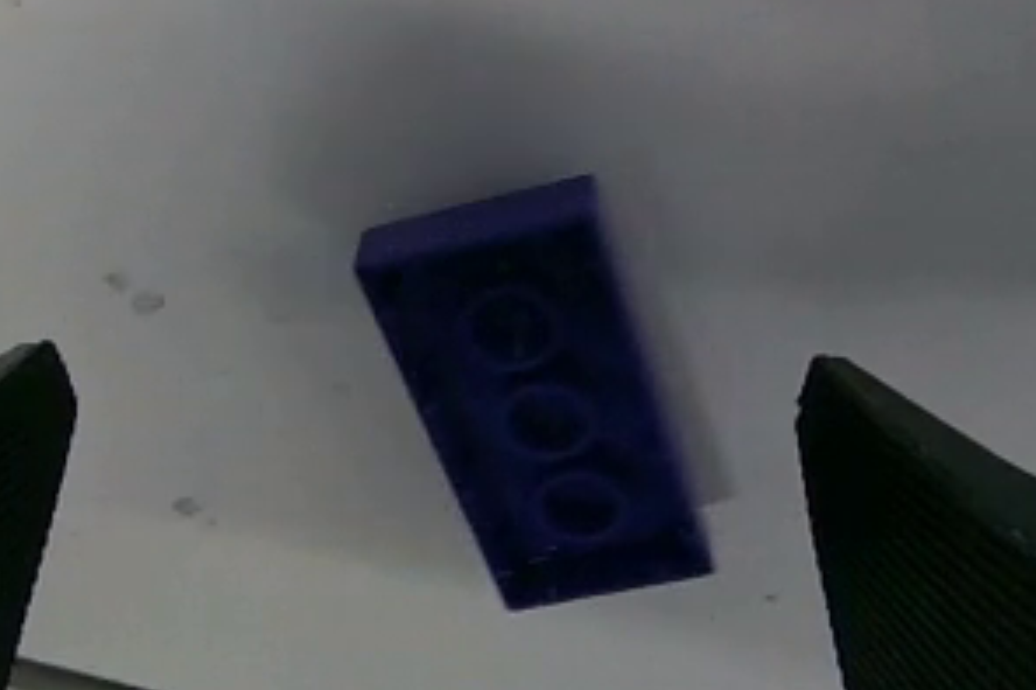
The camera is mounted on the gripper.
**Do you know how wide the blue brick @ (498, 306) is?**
3.1 cm

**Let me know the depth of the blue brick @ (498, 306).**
17.7 cm

